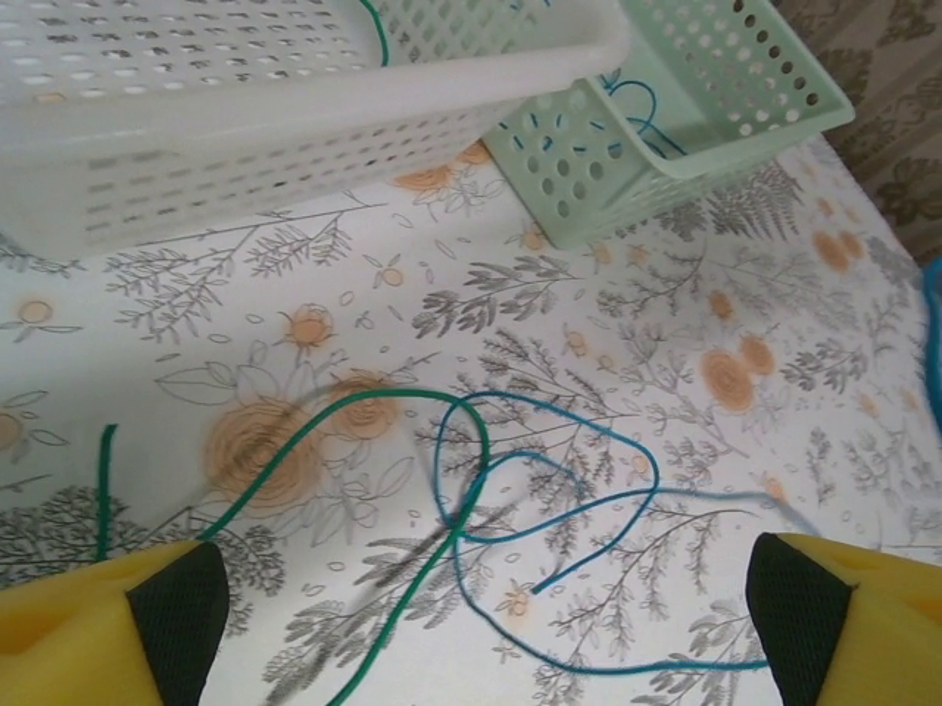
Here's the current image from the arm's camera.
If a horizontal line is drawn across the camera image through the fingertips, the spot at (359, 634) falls below it.
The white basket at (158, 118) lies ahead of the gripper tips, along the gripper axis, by 60 millimeters.
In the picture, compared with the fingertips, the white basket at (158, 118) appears higher.
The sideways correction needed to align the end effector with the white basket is 69 millimeters left.
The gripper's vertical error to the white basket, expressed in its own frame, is 64 millimeters up.
